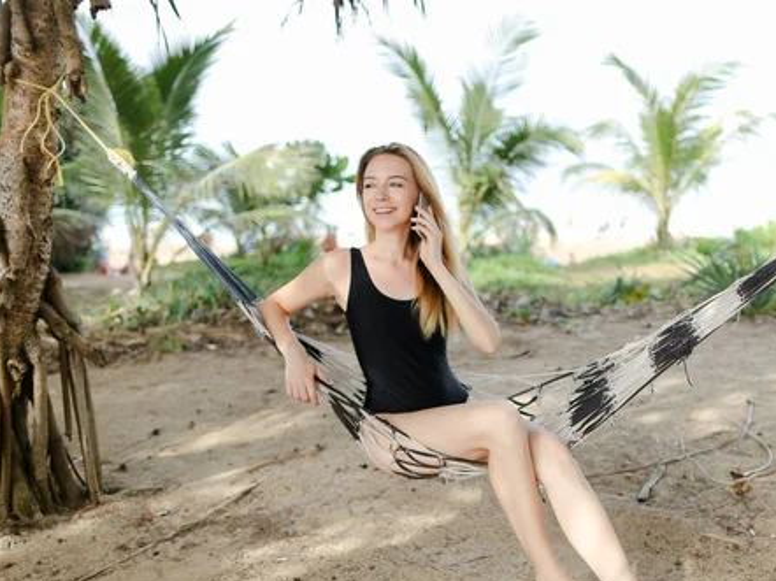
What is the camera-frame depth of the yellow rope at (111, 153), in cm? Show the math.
Edge pixels: (21, 79), (136, 181)
Actual span across the line of sight ≈ 39.6 cm
Apparent span = √((136 − 21)² + (181 − 79)²) = 154 px
Focal length ≈ 800 px
Distance = focal length × actual span ÷ apparent span = 800 × 39.6 ÷ 154 = 205.7 cm
